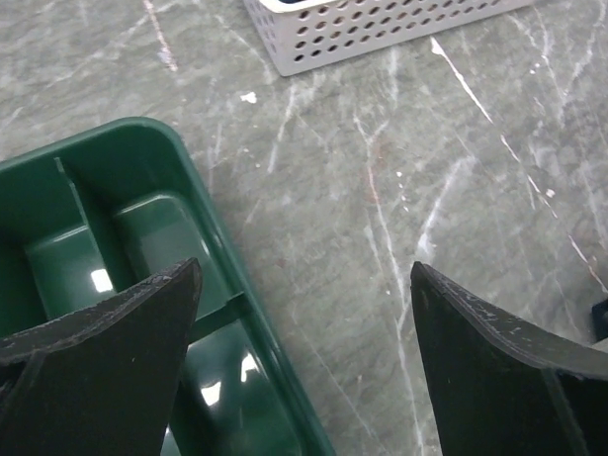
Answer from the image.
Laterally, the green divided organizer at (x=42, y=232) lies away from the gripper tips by 18.0 cm left.
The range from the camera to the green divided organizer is 27.9 cm.
